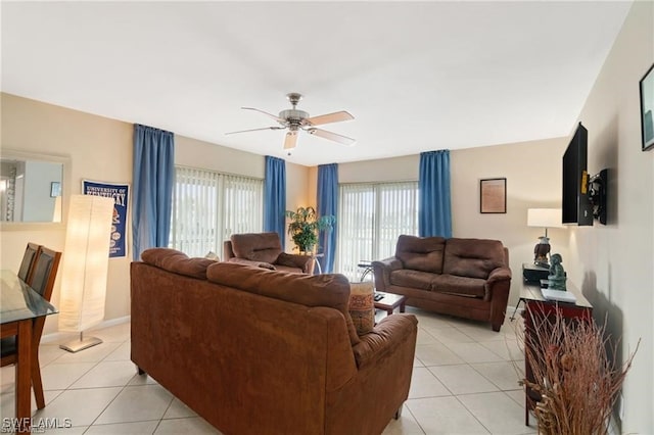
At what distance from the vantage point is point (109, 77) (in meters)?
2.42

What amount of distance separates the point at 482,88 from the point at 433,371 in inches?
98.7

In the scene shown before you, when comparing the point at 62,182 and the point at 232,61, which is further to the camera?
the point at 62,182

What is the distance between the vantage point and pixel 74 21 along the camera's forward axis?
5.73ft

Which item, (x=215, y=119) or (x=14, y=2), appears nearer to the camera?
(x=14, y=2)

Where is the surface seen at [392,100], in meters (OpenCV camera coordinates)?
(0.63, -1.13, 2.83)

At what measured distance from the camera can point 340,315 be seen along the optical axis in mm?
1303

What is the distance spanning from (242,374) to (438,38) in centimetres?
227

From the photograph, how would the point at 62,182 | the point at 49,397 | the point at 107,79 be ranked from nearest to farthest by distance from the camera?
1. the point at 49,397
2. the point at 107,79
3. the point at 62,182

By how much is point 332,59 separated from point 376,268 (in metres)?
3.04

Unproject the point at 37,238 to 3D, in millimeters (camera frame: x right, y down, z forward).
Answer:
(-2922, 211, 2965)

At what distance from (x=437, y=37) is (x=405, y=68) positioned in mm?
401

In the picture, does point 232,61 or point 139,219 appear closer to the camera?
point 232,61

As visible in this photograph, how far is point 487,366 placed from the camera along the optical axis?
106 inches

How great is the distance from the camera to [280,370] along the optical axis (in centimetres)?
137

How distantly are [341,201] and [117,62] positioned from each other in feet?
15.1

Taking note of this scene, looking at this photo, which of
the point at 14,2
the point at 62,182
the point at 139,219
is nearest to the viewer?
the point at 14,2

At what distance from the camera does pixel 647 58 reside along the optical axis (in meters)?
1.38

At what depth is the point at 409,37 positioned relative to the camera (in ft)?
6.01

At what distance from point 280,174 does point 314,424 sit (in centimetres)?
494

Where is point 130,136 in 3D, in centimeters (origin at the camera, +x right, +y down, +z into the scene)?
(-245, -101, 367)

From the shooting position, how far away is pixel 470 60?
2104mm

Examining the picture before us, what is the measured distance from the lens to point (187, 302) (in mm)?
1825
